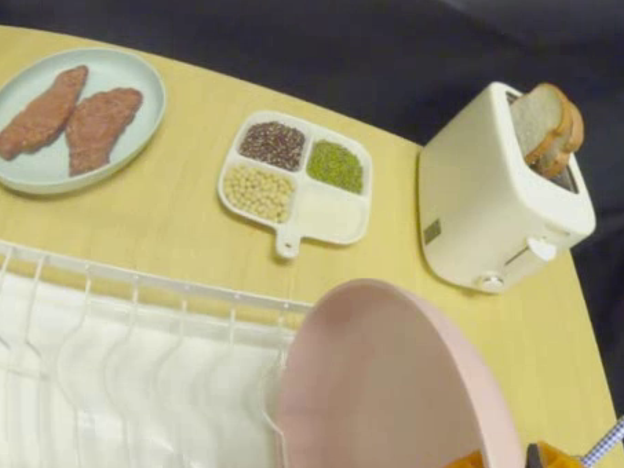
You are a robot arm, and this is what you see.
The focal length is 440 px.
[request] i need the depth for the wooden table @ (x=174, y=214)
[reply] 0.418 m.
[request] Between the spot at (x=598, y=307) and the spot at (x=340, y=51), which is further from where the shot was taken?
[reply] The spot at (x=598, y=307).
[request] depth from camera for the white toaster @ (x=489, y=198)
[reply] 0.379 m.
[request] Which is closest to the camera between the spot at (x=196, y=401) and the spot at (x=536, y=29)?
[reply] The spot at (x=196, y=401).
[request] Give me the depth of the spot at (x=475, y=251).
[reply] 0.412 m.
[request] Tell me if the spot at (x=513, y=64) is nearer to the camera than 0.3 m.
[reply] No.
[request] distance from camera to the spot at (x=469, y=179)?
[reply] 0.422 m.
